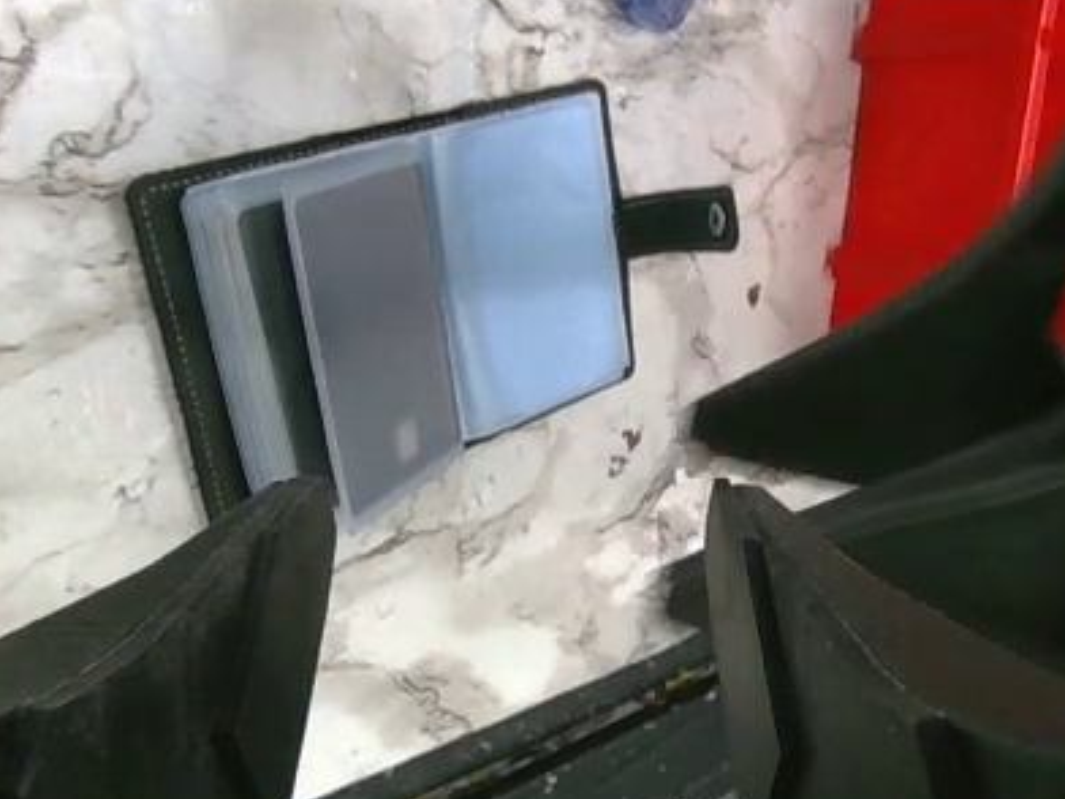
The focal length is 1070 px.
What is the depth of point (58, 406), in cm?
25.9
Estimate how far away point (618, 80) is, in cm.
35.4
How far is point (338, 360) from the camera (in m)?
0.276
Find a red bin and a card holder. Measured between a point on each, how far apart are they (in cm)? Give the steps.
Red bin: at (987, 61), depth ≈ 39.2 cm
Card holder: at (506, 183), depth ≈ 32.9 cm
Offset across the image ≈ 18.3 cm
Depth offset = 39.2 − 32.9 = 6.3 cm
Straight-line distance = √(offset across the image² + depth offset²) = √(18.3² + 6.3²) = 19.4 cm
